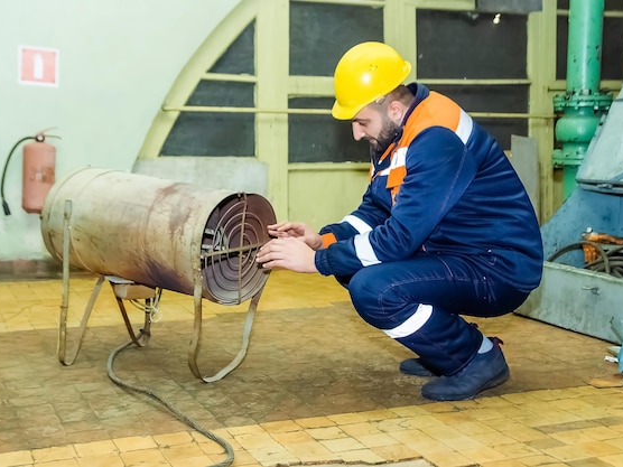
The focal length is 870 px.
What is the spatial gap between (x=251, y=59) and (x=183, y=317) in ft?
8.26

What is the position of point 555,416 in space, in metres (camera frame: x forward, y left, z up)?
(3.13, -0.88, -0.66)

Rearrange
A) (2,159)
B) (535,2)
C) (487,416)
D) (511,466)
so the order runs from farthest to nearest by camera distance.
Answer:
1. (535,2)
2. (2,159)
3. (487,416)
4. (511,466)

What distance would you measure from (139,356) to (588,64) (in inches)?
146

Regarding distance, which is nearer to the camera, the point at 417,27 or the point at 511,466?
the point at 511,466

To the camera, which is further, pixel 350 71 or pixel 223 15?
pixel 223 15

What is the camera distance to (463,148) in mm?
3126

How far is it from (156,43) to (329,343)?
9.75 ft

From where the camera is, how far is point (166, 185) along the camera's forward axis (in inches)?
139

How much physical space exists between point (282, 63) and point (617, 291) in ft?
11.1

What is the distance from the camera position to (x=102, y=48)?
6.06 meters

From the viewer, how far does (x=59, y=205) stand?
12.3ft

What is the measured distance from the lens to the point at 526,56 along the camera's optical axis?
7350 mm

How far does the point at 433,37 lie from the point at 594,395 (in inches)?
168

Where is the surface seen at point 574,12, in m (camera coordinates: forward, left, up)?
(5.90, -1.78, 1.50)

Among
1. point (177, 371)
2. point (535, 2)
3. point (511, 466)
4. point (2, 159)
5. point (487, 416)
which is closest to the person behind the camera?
point (511, 466)

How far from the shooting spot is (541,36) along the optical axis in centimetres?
728

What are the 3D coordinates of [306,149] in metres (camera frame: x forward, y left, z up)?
(6.78, 0.04, 0.65)

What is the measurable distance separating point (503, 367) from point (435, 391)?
318mm

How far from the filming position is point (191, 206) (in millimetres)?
3282

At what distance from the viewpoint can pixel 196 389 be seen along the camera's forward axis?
3.43 m

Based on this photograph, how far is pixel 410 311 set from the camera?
316 cm

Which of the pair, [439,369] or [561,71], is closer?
[439,369]
